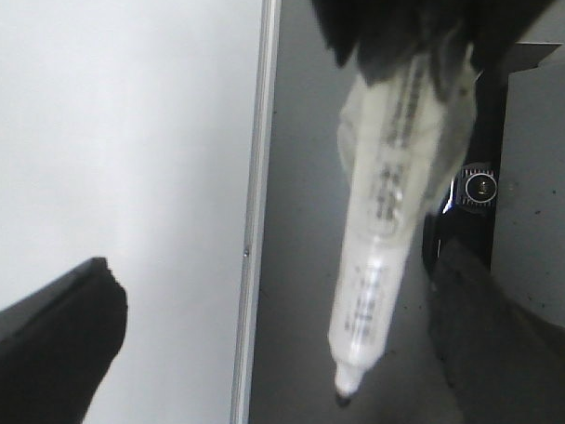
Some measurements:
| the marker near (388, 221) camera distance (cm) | 9.2 |
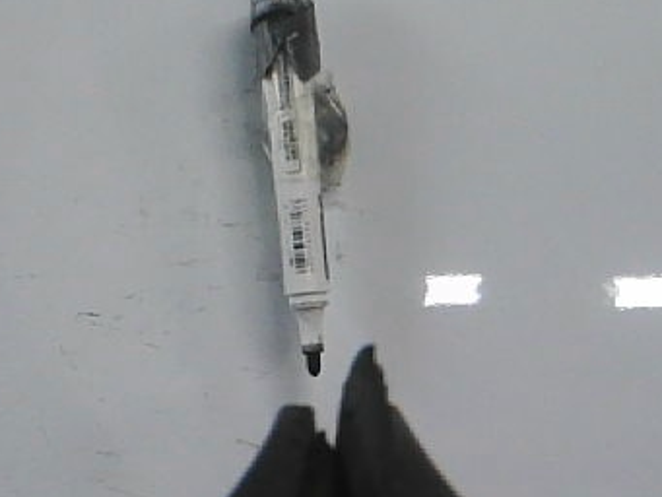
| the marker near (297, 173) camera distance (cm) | 30.4 |
